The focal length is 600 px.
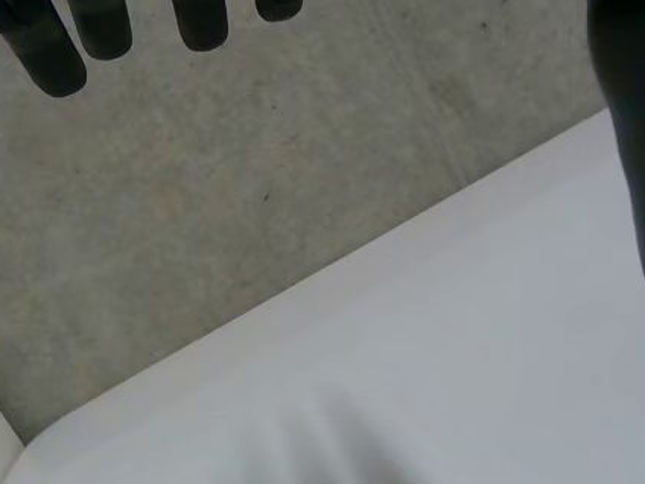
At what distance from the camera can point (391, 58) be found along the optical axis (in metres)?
0.658

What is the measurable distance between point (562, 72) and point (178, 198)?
46.1 cm

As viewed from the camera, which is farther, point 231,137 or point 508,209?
point 231,137

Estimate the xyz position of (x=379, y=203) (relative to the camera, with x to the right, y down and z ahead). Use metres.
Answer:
(0.064, -0.043, 0.676)

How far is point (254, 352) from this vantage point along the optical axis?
51.3 cm

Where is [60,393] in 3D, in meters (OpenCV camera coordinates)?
(-0.282, 0.163, 0.627)

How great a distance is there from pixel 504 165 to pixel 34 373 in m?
0.570

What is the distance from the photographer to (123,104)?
604 millimetres

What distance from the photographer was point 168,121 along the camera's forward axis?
616 millimetres

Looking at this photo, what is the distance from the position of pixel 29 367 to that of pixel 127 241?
0.558 ft

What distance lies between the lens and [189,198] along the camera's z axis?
2.069 ft

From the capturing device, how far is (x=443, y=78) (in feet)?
2.209

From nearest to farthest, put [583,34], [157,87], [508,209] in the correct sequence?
[508,209]
[157,87]
[583,34]

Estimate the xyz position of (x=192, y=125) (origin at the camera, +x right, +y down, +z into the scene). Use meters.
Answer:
(-0.137, -0.122, 0.621)

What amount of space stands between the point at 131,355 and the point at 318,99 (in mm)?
343

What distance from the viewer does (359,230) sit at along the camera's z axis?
2.209 ft

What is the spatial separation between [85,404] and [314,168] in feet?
1.168

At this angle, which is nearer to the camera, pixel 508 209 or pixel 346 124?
pixel 508 209

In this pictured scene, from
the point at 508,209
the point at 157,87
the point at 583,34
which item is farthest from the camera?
the point at 583,34

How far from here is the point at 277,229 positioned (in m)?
0.655

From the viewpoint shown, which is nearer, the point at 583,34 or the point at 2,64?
the point at 2,64

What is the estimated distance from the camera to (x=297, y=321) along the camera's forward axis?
0.531 meters

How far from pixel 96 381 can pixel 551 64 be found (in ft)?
2.044
